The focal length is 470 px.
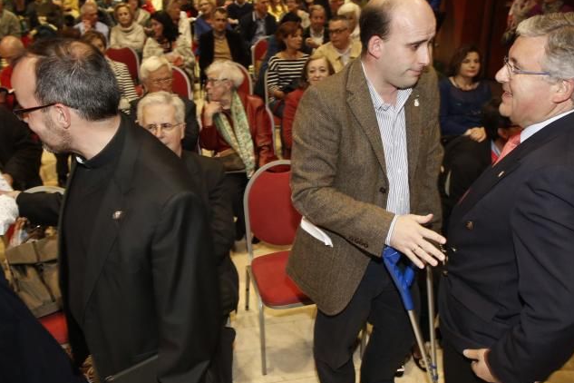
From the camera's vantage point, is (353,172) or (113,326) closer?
(113,326)

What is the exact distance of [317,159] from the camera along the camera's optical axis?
1703 millimetres

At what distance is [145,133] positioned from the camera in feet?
4.55

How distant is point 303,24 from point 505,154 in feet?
21.3

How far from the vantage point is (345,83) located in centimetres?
170

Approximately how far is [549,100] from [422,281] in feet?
4.95

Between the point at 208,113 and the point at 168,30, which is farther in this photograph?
the point at 168,30

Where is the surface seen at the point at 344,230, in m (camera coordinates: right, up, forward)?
(0.20, -0.13, 1.63)

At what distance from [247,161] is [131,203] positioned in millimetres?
2336

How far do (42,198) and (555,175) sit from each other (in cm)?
193

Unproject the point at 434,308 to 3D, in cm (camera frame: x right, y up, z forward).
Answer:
(83, -65, 266)

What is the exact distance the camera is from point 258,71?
5.26 meters

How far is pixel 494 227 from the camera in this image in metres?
1.34

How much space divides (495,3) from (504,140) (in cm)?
646

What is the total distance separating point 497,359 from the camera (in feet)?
4.31

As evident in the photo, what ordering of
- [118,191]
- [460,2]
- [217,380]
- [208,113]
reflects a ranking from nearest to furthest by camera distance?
[118,191], [217,380], [208,113], [460,2]

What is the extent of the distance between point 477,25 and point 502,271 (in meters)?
7.86

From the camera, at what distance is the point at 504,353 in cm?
129

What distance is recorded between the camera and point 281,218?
2.71 metres

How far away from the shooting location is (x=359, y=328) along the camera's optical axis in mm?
2007

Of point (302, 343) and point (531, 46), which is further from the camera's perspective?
point (302, 343)

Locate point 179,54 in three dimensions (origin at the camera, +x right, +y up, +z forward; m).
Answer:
(-1.38, 1.76, 5.97)

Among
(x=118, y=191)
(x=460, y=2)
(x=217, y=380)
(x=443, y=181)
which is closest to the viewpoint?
(x=118, y=191)
